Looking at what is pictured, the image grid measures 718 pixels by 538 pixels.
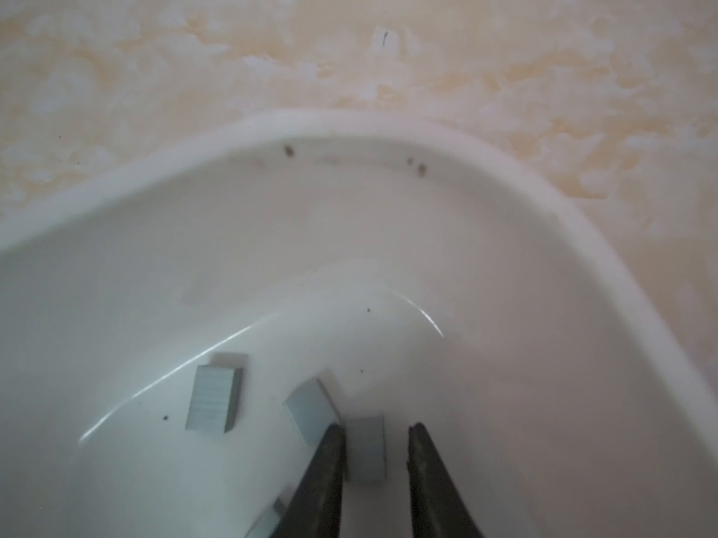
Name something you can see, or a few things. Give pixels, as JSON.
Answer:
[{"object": "white tray", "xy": [366, 124]}]

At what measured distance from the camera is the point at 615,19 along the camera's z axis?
137 mm

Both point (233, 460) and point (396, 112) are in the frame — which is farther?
point (396, 112)

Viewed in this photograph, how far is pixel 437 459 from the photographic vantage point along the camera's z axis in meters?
0.075

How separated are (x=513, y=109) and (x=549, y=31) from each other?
4.6 centimetres

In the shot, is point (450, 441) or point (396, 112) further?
point (396, 112)

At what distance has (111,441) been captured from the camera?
10.2 centimetres

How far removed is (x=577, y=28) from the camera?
0.446 feet

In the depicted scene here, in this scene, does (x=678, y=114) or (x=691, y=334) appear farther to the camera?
(x=678, y=114)

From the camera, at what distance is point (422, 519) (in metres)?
0.071

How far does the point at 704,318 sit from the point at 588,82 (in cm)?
10.2

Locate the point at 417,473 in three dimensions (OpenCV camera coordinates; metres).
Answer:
(0.015, 0.048, 0.075)

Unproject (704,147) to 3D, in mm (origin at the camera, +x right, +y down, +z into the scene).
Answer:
(149, -49, 121)

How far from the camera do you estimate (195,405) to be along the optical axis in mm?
99

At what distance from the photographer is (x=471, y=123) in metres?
0.126

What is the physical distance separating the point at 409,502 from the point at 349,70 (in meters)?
0.157

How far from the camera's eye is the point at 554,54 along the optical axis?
13.3 cm

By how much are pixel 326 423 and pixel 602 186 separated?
0.137 metres
